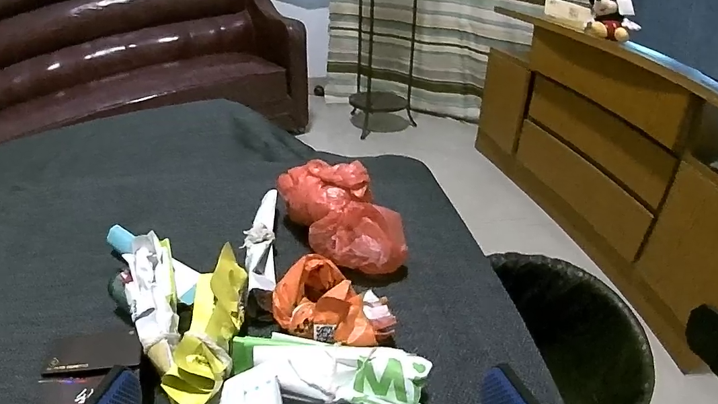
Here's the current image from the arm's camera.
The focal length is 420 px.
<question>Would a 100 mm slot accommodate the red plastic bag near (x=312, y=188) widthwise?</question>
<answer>yes</answer>
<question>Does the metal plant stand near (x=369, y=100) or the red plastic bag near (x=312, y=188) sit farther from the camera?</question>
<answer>the metal plant stand</answer>
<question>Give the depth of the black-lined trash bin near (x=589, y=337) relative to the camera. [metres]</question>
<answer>0.344 m</answer>
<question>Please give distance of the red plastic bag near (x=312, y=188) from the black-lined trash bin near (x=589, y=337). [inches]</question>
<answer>12.7 in</answer>
